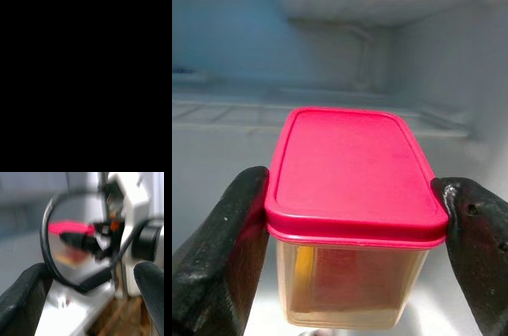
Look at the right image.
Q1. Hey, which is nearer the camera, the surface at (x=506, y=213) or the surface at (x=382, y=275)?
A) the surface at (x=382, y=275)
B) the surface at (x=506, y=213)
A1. B) the surface at (x=506, y=213)

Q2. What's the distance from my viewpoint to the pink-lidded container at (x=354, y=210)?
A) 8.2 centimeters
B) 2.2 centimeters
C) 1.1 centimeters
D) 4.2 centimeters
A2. A) 8.2 centimeters

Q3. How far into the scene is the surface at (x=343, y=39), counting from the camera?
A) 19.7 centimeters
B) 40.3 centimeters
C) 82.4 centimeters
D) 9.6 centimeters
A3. B) 40.3 centimeters

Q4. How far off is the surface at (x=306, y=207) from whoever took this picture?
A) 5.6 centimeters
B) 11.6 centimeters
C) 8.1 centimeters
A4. C) 8.1 centimeters

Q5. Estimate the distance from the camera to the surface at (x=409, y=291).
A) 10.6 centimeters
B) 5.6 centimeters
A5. A) 10.6 centimeters

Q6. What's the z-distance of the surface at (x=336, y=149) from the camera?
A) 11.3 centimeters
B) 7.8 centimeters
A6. A) 11.3 centimeters

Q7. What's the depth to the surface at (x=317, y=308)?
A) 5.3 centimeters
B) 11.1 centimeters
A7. B) 11.1 centimeters

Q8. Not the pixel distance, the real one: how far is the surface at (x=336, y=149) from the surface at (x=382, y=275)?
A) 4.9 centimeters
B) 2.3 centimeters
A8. A) 4.9 centimeters

